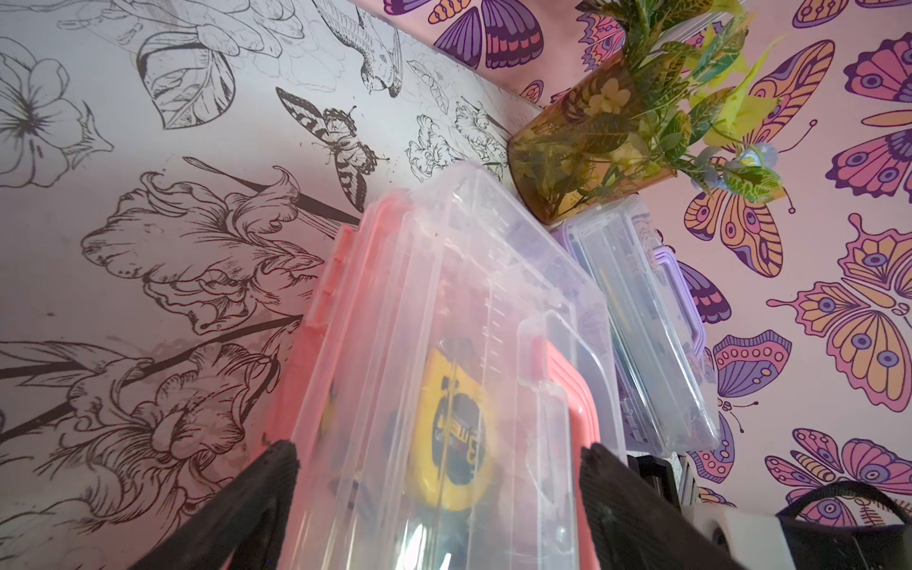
Input: Estimate the straight-line distance from the gripper tips to the purple handle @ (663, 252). [metres] Use a full sentence.
Output: The distance from the fingertips to the purple handle is 0.387 meters.
Input: In image terms, is the lid @ (612, 240) left of the end effector? (Y/N)
Output: N.
Input: Forward gap along the gripper's axis between gripper tips and the lid @ (612, 240) in metres? Use a full sentence.
Output: Along the gripper's pointing direction, the lid @ (612, 240) lies ahead of the fingertips by 0.254 meters.
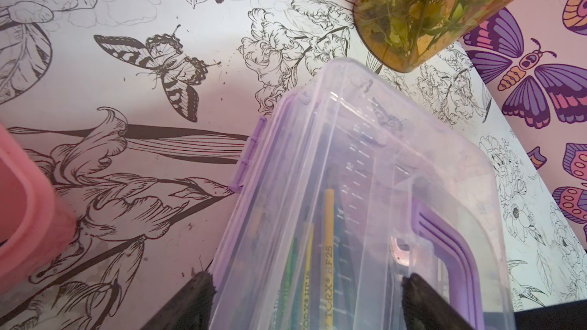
Input: Estimate the straight-line distance from the gripper tips to the pink box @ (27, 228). [metres] Use a full sentence.
Output: The distance from the fingertips to the pink box is 0.112 meters.
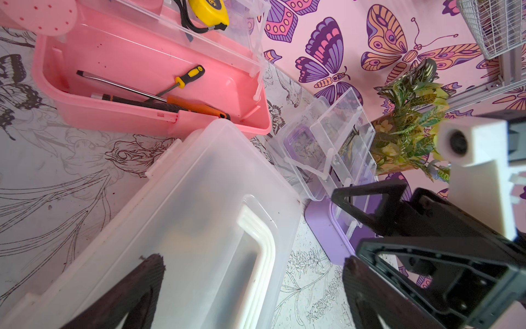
Input: Estimate the straight-line distance from the gripper tips to the pink rectangular plastic toolbox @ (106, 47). [metres] Use a full sentence.
Output: The distance from the fingertips to the pink rectangular plastic toolbox is 0.322 meters.
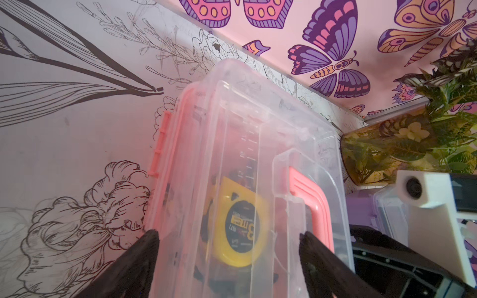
Input: Estimate the straight-line distance from the gripper tips to the pink handle @ (322, 229). [metres] Use a full sentence.
Output: The distance from the fingertips to the pink handle @ (322, 229) is 0.078 meters.
